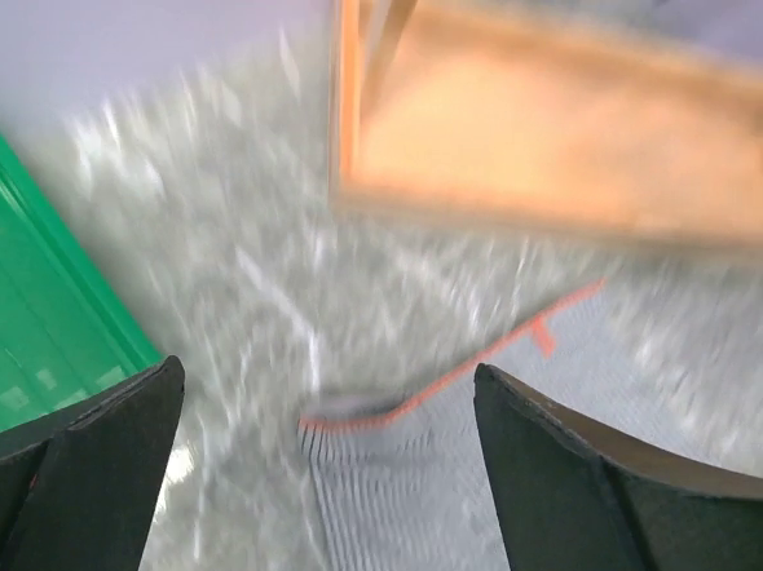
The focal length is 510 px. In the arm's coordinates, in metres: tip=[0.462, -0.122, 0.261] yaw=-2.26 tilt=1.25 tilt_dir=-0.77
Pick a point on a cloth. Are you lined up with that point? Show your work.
Cloth: at (402, 485)
Where the gripper would land if lowered straight down: (262, 449)
Offset right in the picture: about 0.109 m
Offset up in the picture: about -0.024 m
Picture right, in the arm's axes = (cos(yaw), sin(yaw)) = (cos(-2.26), sin(-2.26)) = (-0.636, -0.772)
Picture up, in the arm's axes = (-sin(yaw), cos(yaw)) = (0.772, -0.636)
Move = offset right * picture right + offset up * picture up = 0.109 * (-0.636, -0.772) + (-0.024) * (0.772, -0.636) = (-0.088, -0.069) m
Goal = tip + move = (0.462, -0.122) + (-0.088, -0.069) = (0.374, -0.191) m
Distance to move = sqrt((-0.088)^2 + (-0.069)^2) = 0.112 m
Lined up (within 0.02 m)? 0.112 >= 0.02, so no
